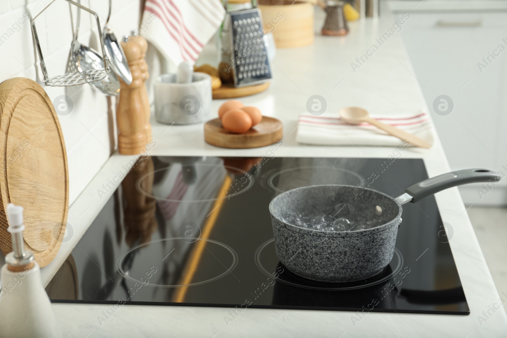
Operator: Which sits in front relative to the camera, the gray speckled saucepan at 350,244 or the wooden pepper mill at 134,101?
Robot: Pretty sure it's the gray speckled saucepan.
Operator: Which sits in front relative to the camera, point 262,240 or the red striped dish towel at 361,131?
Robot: Pretty sure it's point 262,240.
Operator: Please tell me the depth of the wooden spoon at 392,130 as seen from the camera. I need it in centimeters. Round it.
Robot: Roughly 174 cm from the viewpoint.
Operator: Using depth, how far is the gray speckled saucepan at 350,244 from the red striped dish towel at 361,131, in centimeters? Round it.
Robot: ~66 cm
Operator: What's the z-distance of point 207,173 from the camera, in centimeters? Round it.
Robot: Roughly 161 cm.
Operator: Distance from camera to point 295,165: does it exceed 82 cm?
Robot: yes
